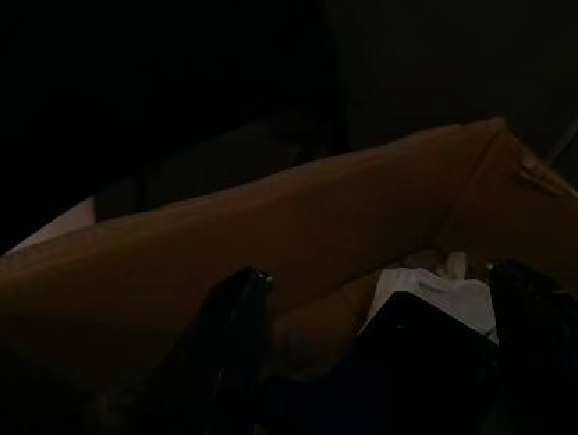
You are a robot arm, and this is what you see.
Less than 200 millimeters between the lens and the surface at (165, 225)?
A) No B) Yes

A

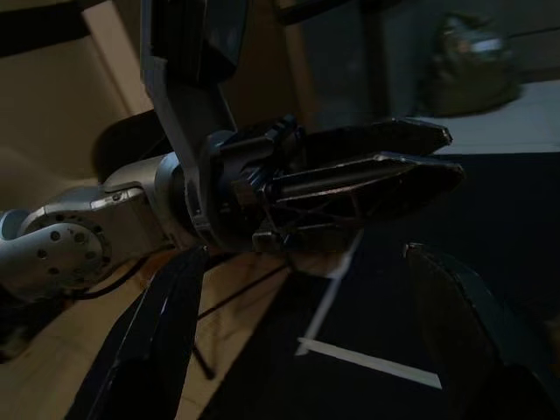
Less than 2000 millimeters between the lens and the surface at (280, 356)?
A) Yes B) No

A

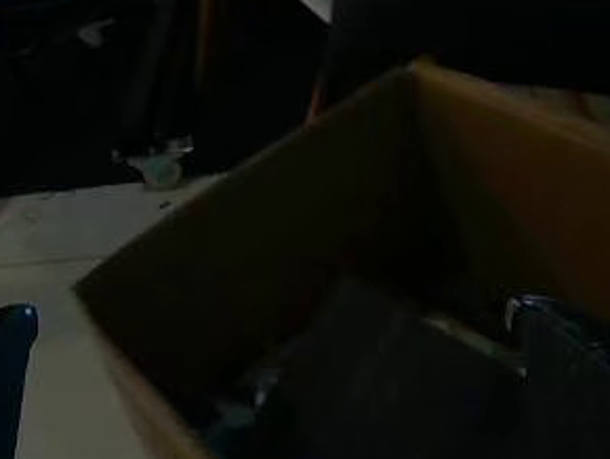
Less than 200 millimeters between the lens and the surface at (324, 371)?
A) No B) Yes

A

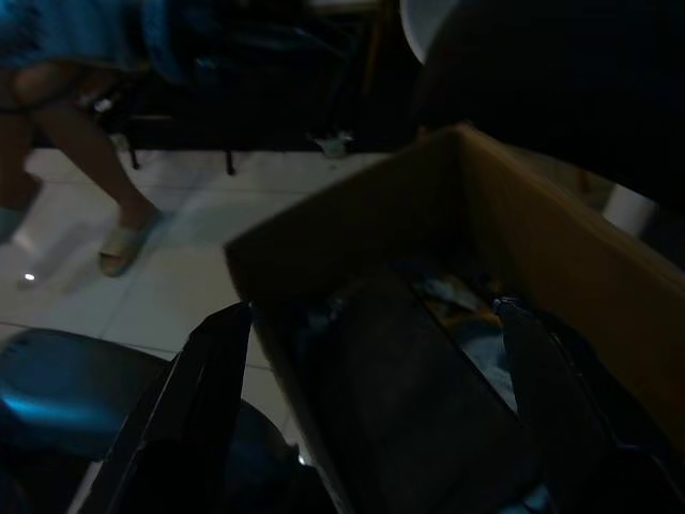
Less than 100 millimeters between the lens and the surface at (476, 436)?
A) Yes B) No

B

